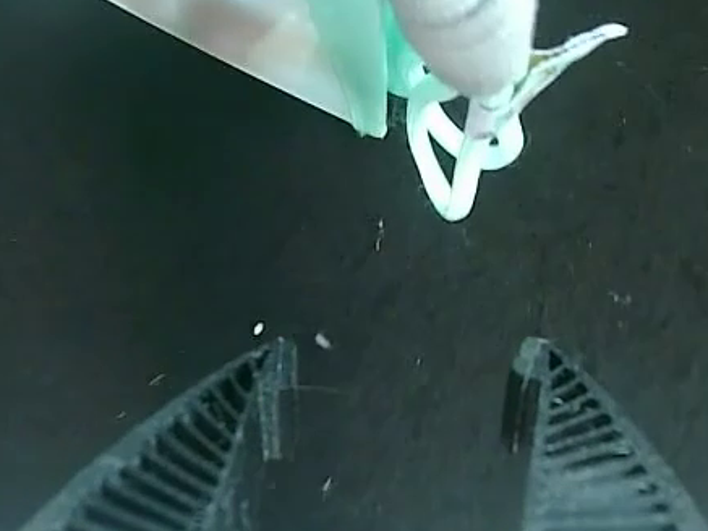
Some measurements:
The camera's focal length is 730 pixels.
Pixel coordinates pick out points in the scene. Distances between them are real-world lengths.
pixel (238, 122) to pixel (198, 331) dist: 8.3 centimeters
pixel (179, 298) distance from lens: 28.4 centimeters
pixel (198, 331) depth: 28.4 centimeters
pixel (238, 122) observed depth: 28.5 centimeters
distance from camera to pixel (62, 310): 28.2 centimeters
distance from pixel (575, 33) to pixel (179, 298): 18.5 centimeters
